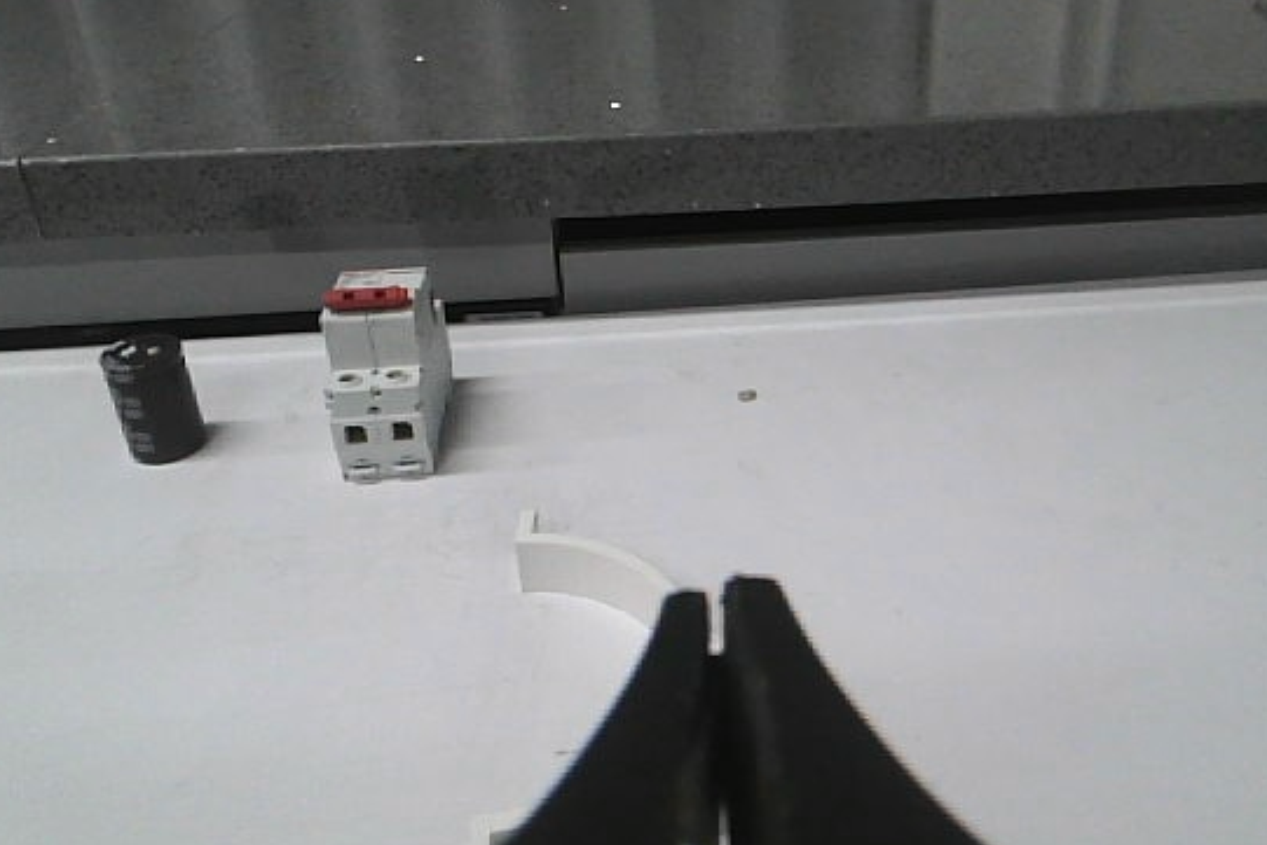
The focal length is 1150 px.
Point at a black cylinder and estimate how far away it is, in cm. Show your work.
Pixel: (144, 368)
Endpoints: (136, 338), (171, 459)
Size in pixels = sqrt((171 - 136)^2 + (459 - 338)^2) = 126 px
Real size ≈ 5.0 cm
Distance from the camera = focal length * real size / size in pixels = 1150 * 5.0 / 126 = 45.6 cm
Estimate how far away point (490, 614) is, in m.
0.384
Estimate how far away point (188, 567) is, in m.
0.409
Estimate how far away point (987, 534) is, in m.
0.415
